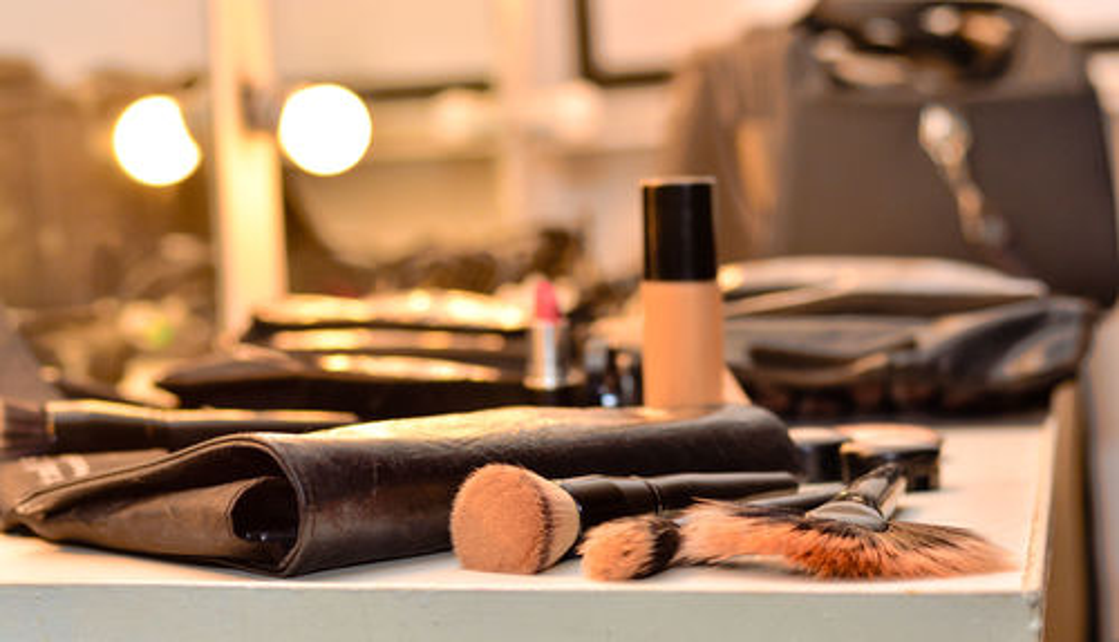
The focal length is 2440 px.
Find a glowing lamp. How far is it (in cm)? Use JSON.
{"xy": [325, 128], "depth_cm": 162.8}
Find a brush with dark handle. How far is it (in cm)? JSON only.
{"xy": [166, 423], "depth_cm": 100.5}
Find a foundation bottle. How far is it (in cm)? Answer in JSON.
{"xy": [681, 296], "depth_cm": 103.6}
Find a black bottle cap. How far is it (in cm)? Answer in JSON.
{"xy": [679, 229], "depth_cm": 102.9}
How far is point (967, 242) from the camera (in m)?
1.640
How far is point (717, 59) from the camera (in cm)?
192.7
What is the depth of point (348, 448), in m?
0.838
